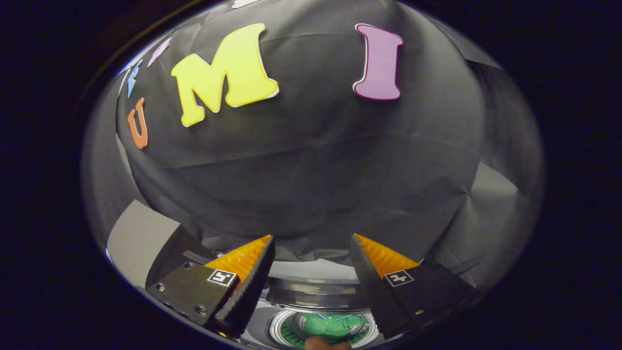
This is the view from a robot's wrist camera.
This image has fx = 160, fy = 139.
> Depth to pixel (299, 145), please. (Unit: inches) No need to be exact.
About 17 inches from the camera.
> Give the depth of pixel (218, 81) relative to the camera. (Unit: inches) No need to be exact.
Estimated at 11 inches.
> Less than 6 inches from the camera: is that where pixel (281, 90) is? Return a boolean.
False
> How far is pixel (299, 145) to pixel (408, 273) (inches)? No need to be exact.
approx 17 inches
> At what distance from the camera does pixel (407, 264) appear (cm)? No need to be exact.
Pixel (407, 264) sits about 8 centimeters away.
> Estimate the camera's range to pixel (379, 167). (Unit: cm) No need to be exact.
That's 48 centimeters.
